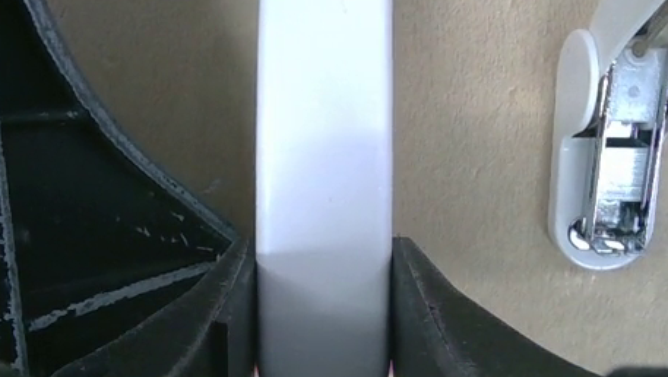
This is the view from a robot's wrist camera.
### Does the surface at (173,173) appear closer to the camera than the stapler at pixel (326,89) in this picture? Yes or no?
No.

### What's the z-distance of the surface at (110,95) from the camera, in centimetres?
18.0 centimetres.

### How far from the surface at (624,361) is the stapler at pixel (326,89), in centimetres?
13.2 centimetres.

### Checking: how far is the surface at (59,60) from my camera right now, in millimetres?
118 millimetres.

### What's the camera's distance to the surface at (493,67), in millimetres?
174 millimetres.

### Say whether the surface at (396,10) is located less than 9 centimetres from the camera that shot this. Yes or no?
No.

